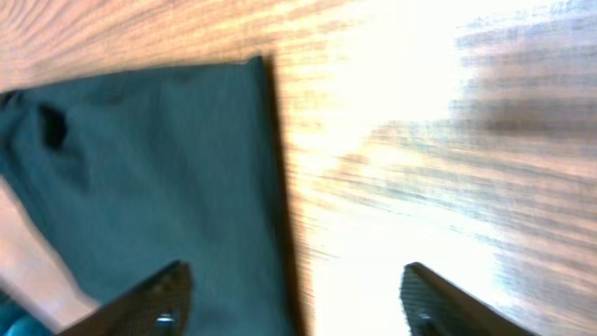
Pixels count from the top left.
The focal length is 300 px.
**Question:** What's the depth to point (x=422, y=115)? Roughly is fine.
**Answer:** ~5 in

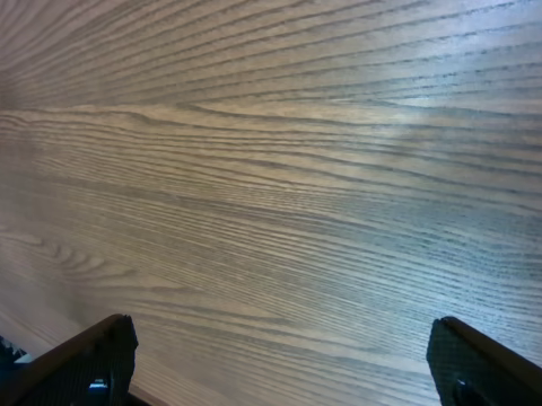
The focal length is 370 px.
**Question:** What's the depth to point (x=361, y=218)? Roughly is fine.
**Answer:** ~9 in

